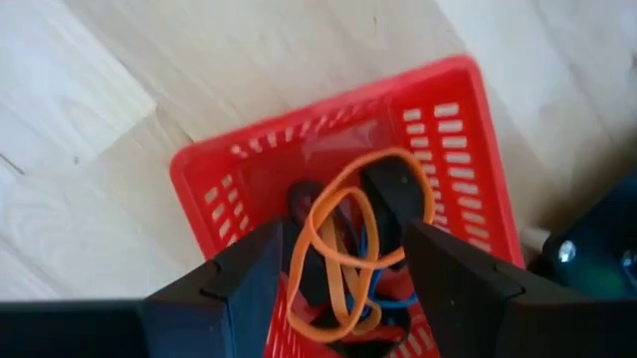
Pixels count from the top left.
**Question:** Lateral offset, tool tip to the red basket near (468, 130)?
**Answer:** right by 0.048 m

**Question:** How far ahead, along the approach direction, is the red basket near (468, 130) from the gripper fingers?
**Answer:** 0.029 m

**Question:** For the gripper to line up with the red basket near (468, 130), what vertical move in the end effector's frame is needed?
**Answer:** up by 0.028 m

